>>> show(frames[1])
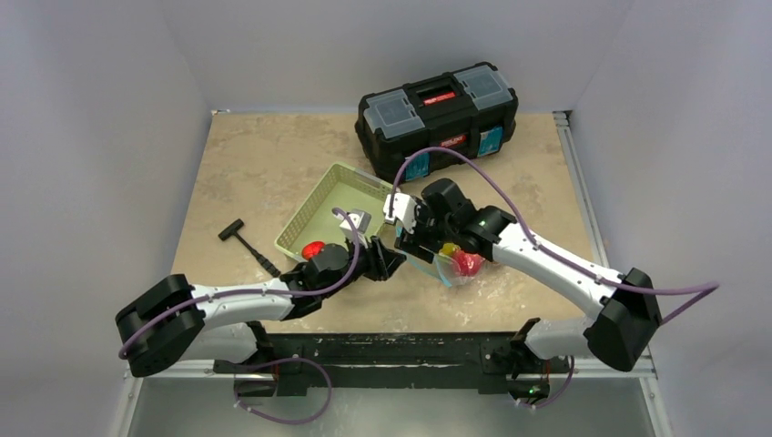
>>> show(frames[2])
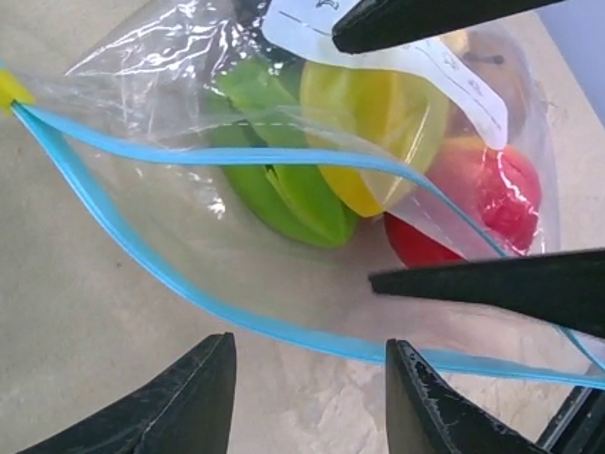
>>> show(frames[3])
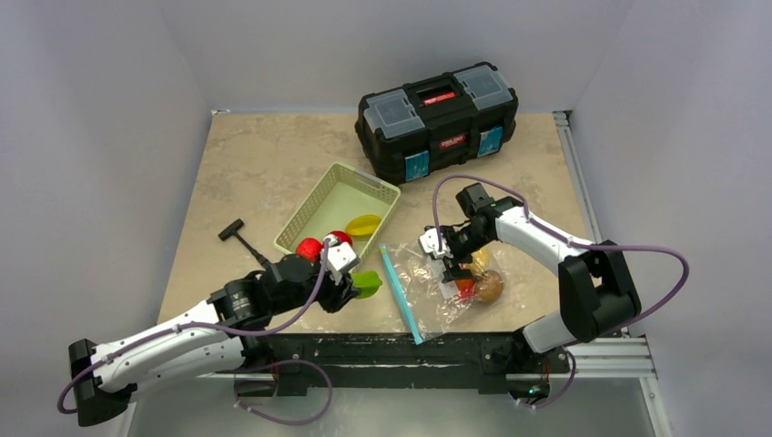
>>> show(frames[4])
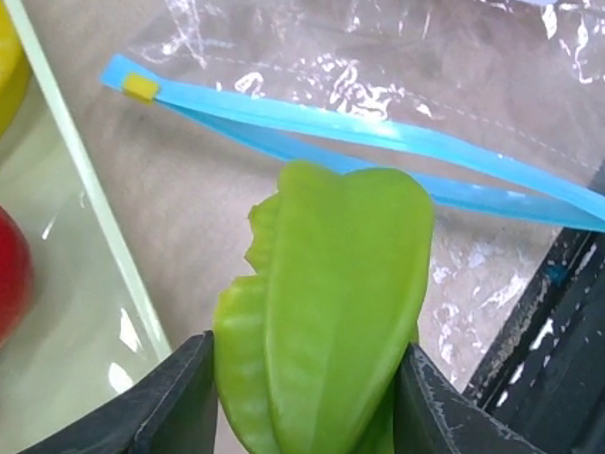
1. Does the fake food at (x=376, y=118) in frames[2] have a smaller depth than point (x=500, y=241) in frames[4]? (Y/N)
Y
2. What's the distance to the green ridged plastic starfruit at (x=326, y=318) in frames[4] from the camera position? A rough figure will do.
Approx. 5 inches
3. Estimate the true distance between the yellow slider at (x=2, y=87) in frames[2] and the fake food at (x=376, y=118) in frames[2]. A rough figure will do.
Approx. 5 inches
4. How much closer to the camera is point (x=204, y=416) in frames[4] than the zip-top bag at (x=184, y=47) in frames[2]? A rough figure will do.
6 inches
